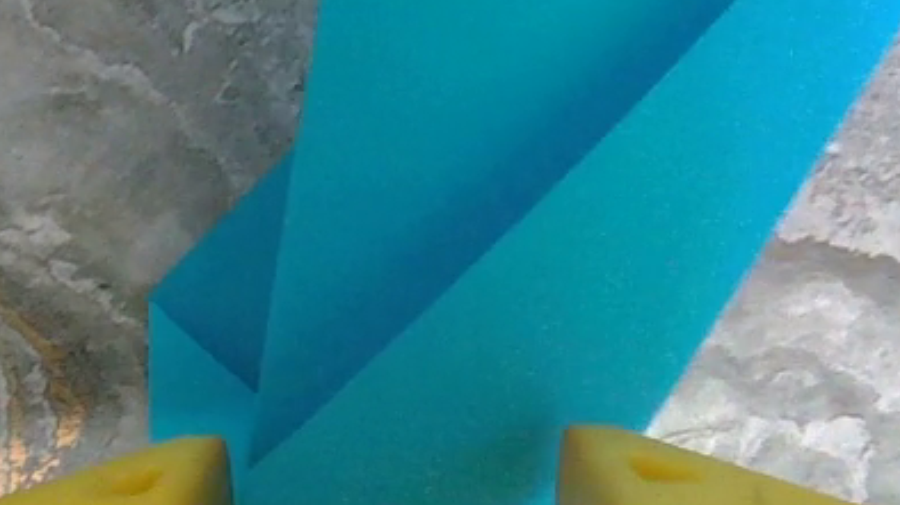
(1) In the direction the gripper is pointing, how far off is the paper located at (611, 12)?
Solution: approximately 1.8 centimeters
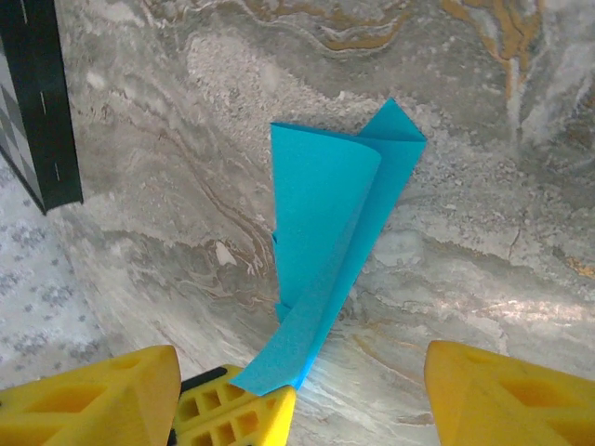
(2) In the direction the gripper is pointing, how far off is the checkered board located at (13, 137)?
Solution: approximately 30.5 centimeters
